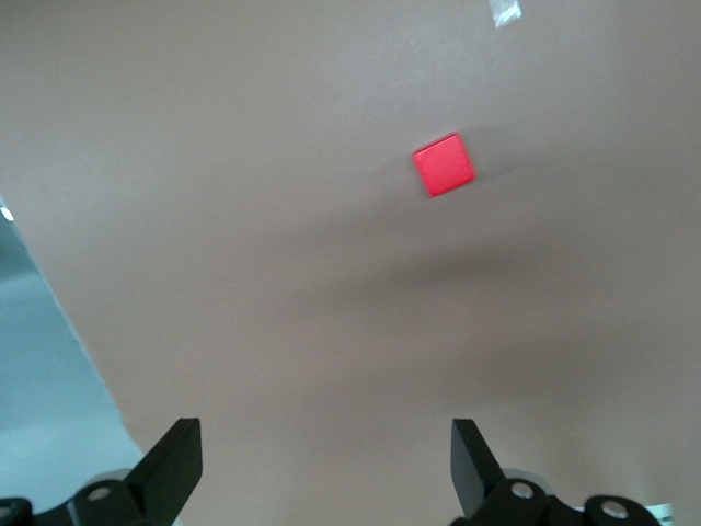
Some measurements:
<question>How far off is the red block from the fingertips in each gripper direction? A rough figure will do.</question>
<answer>98 mm right, then 141 mm up, then 266 mm forward</answer>
